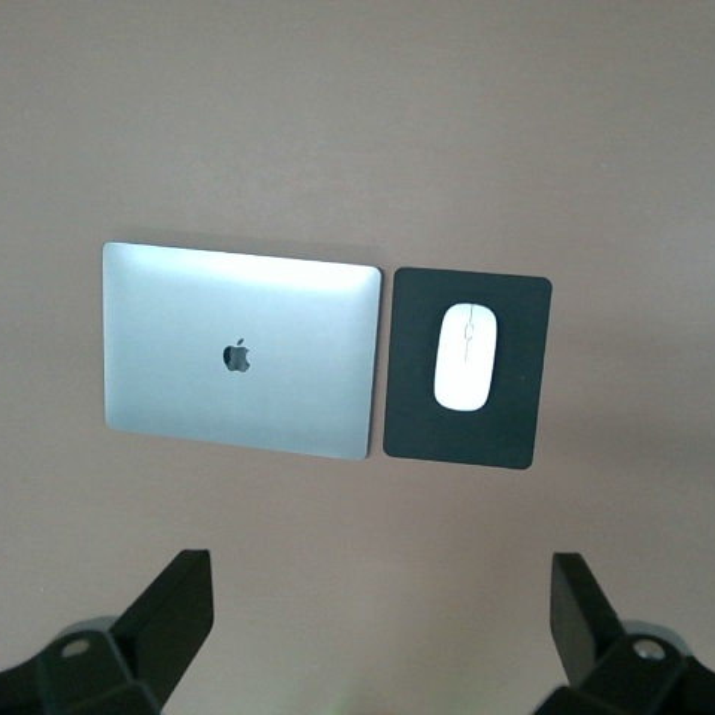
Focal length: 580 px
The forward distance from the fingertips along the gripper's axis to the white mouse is four hundred forty-two millimetres.
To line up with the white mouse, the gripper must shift right.
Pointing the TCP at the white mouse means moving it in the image up.
